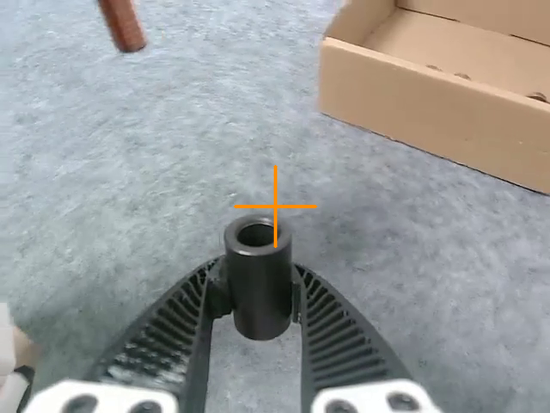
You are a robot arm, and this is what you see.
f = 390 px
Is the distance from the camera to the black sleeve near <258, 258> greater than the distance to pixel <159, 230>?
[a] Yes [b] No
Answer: b
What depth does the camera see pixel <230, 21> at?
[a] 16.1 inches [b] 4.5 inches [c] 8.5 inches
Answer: a
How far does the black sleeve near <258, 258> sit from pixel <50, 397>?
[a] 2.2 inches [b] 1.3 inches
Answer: a
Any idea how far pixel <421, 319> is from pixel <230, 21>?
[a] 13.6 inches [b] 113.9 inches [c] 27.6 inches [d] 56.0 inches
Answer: a
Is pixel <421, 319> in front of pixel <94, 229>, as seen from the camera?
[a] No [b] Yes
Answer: b
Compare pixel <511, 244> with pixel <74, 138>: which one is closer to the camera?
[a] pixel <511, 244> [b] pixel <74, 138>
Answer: a
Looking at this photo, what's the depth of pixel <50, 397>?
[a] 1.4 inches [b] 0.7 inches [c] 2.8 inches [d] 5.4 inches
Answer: c
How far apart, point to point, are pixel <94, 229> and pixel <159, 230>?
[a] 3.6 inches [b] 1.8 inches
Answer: b
